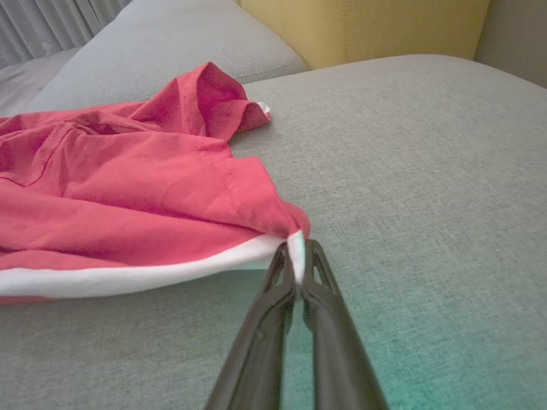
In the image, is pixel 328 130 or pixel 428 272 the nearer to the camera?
pixel 428 272

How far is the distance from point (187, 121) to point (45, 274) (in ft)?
0.404

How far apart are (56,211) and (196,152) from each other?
0.258ft

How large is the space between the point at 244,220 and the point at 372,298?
2.73 inches

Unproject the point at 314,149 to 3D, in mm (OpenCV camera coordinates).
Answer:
(31, -41, 213)

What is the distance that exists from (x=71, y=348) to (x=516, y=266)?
21.4 cm

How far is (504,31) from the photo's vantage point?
47.4 cm

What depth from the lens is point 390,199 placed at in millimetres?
165

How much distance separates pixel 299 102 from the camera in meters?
0.278

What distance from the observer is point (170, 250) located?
0.130m

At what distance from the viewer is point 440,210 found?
0.154 metres

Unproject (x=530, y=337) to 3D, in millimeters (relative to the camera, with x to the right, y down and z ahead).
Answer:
(108, 56, 104)

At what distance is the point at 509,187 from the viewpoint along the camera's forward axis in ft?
0.524

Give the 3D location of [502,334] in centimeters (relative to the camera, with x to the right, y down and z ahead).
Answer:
(9.7, 5.5, 10.6)

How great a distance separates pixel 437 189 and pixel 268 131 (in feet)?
0.450

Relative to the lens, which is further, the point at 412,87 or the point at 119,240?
the point at 412,87

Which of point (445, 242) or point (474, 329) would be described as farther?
point (445, 242)

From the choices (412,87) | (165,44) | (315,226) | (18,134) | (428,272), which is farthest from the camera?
(165,44)

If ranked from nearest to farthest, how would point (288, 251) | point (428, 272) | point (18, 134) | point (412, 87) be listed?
point (288, 251), point (428, 272), point (18, 134), point (412, 87)

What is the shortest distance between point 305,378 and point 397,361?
3.8 centimetres

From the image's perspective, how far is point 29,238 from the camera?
5.73 inches

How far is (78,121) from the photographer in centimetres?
22.3

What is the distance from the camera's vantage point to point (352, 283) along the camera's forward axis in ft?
0.430
